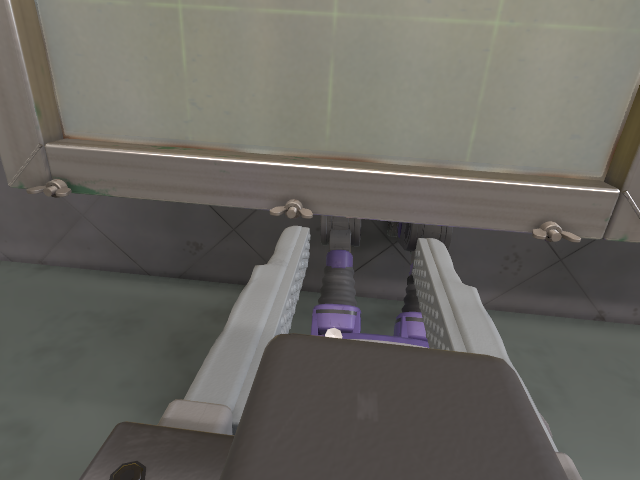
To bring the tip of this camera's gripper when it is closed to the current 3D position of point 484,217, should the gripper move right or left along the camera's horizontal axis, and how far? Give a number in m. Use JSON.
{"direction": "right", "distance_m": 0.093}

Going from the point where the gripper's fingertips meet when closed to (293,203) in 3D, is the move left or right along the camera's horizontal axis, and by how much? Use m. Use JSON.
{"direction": "left", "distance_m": 0.036}

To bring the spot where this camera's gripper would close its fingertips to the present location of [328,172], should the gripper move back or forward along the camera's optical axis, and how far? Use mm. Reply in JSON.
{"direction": "forward", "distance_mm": 92}

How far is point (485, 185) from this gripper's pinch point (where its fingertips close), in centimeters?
13.0

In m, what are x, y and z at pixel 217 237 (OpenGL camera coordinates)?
(-0.371, 0.009, -1.409)

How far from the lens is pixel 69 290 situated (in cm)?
138.2

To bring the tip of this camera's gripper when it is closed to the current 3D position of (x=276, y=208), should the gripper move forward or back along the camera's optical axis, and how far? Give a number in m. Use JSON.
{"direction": "forward", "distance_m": 0.093}

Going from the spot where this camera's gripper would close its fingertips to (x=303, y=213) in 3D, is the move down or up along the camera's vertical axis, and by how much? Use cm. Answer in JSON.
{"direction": "up", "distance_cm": 2.2}

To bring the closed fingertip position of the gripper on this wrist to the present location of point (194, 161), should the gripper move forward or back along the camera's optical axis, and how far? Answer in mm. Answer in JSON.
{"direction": "forward", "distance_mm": 98}

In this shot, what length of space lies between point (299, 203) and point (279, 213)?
0.02m

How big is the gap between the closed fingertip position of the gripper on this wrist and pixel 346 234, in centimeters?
70.6

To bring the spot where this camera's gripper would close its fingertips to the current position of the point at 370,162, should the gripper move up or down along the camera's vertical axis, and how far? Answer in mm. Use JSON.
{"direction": "up", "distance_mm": 59}

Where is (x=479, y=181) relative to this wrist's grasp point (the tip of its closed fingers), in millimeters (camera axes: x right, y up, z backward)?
(86, 42, -85)

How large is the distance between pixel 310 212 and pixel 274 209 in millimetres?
24

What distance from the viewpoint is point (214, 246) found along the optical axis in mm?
1425

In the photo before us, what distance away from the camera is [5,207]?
1.44 metres

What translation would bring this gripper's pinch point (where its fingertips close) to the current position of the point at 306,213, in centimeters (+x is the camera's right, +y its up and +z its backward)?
(-2.7, 2.2, -8.8)

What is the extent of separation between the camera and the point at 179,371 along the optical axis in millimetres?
1059

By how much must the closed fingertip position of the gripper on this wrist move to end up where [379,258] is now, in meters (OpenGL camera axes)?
(0.193, -0.061, -1.213)
